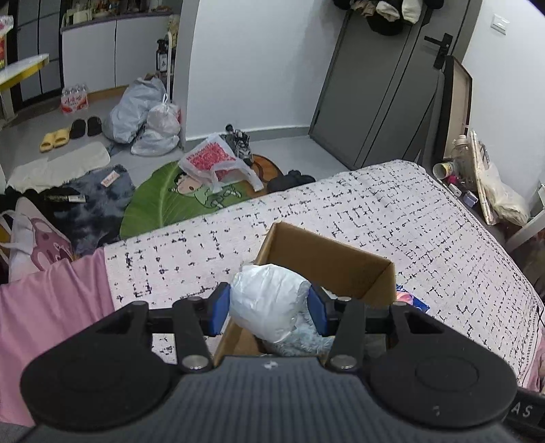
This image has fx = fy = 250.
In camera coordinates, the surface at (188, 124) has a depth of 121.1 cm.
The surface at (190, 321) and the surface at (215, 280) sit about 24.7 cm from each other.
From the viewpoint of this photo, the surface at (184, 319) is 8.0 cm away.
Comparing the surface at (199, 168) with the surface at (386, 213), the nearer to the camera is the surface at (386, 213).
